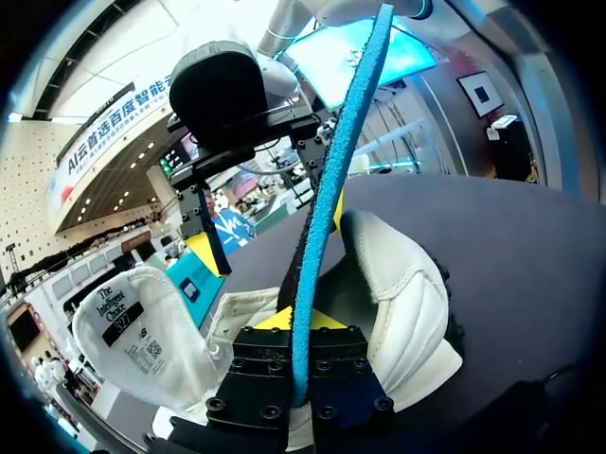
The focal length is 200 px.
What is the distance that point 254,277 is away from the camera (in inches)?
18.88

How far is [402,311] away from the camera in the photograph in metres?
0.073

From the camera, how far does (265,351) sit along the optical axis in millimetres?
70

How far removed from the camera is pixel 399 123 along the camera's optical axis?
2.876 meters

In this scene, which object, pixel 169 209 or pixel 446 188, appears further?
pixel 169 209

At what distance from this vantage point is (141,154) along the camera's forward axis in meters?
5.145

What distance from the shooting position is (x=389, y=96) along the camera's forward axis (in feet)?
8.480

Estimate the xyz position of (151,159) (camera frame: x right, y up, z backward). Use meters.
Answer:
(-5.756, 2.806, -5.790)

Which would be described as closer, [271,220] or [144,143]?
[271,220]

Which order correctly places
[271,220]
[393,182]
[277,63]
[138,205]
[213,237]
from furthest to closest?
[138,205]
[271,220]
[393,182]
[277,63]
[213,237]

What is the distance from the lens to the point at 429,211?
276 millimetres

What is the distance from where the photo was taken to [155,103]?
4530mm

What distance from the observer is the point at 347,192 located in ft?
2.280

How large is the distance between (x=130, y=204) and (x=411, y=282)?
29.319ft

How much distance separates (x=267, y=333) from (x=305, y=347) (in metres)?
0.024

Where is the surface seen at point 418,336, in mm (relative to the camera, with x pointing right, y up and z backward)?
(55, -49, -73)

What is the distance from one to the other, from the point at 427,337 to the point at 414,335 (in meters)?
0.010

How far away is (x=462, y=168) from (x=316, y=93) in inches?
55.54

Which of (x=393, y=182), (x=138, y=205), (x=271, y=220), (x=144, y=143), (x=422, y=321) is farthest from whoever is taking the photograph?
(x=138, y=205)

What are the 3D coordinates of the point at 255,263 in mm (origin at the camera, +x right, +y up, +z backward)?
(-135, -93, -578)

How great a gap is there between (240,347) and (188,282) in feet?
1.478

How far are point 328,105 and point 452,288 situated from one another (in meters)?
1.423

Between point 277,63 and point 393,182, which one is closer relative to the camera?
point 277,63
